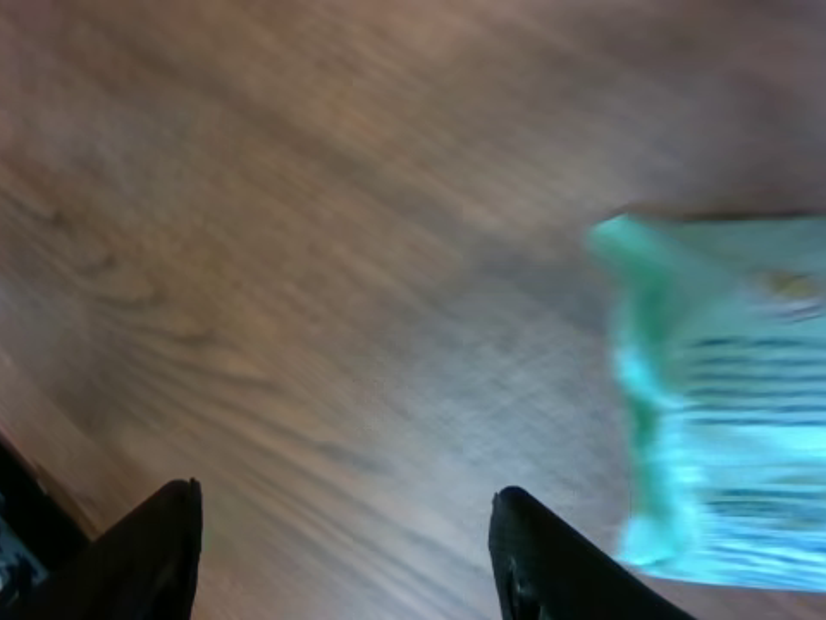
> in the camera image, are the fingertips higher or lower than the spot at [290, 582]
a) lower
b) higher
b)
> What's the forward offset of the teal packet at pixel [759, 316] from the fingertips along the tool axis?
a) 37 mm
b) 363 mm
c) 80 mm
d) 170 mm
a)
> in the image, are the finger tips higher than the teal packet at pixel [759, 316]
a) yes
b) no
b)
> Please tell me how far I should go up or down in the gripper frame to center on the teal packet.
20 mm up
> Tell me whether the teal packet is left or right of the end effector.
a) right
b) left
a)
